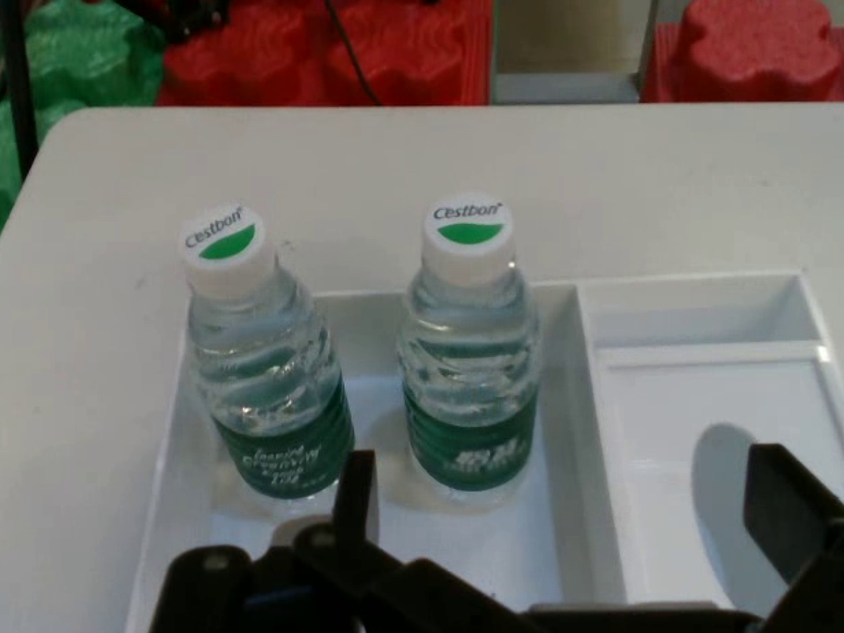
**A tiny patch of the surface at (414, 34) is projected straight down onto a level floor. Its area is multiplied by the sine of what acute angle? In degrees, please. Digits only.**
88

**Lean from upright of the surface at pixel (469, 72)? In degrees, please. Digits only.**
13

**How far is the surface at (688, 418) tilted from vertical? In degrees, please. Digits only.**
89

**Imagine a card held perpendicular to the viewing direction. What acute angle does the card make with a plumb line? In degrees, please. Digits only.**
53

